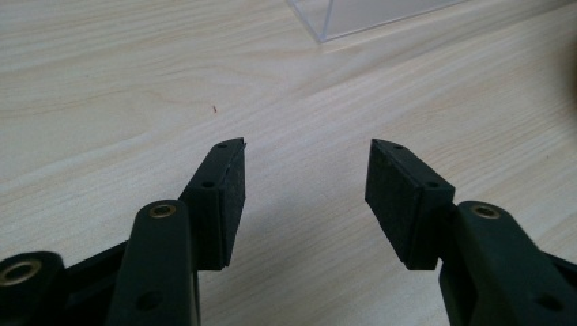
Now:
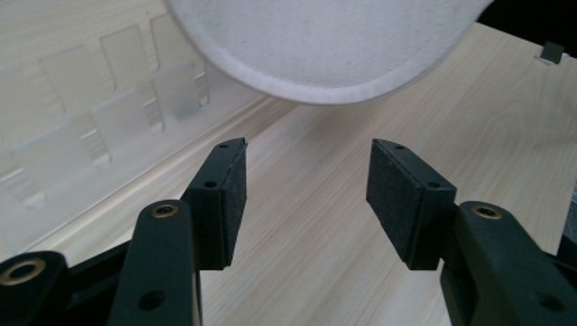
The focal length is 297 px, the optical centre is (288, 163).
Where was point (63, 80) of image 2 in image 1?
out of view
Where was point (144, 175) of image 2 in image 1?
[424, 15]
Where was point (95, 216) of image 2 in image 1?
[382, 35]
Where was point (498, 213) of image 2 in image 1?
on the gripper
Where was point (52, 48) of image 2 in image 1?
out of view
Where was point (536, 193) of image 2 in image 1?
out of view
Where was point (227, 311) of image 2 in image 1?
[527, 160]
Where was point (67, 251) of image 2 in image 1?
[360, 55]
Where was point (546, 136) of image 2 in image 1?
out of view
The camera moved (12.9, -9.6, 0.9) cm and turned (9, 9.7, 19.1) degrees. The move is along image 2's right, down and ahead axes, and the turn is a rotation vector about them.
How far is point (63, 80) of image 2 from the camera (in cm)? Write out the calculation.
In image 1: out of view, so can't triangulate
Estimated depth ≈ 19.5 cm
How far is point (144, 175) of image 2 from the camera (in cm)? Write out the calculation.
In image 1: (424, 15)
Lens distortion: small
With the camera's turn undone = (424, 15) rotated by (-9, -9.7, -19.1) degrees = (320, 50)
Disparity in x = 320 - 144 = 176 px
Pixels from centre = 320 - 288 = 32 px
Depth = (focal length · move right - pixels from centre · move ahead) / disparity = (297 · 12.9 - 32 · 0.9) / 176 = (3831.3 - 28.8) / 176 = 3802.5 / 176 = 21.6 cm
